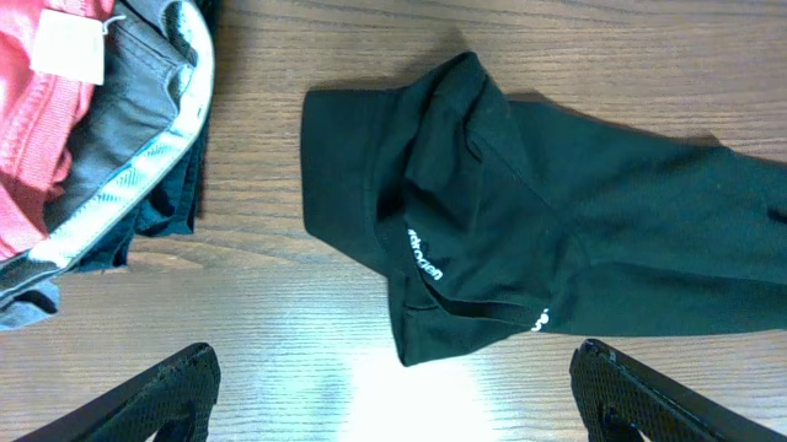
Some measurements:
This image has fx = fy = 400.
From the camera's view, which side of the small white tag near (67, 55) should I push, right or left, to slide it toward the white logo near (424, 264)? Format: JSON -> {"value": "left"}
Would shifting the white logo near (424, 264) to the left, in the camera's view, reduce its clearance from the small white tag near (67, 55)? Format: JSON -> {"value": "yes"}
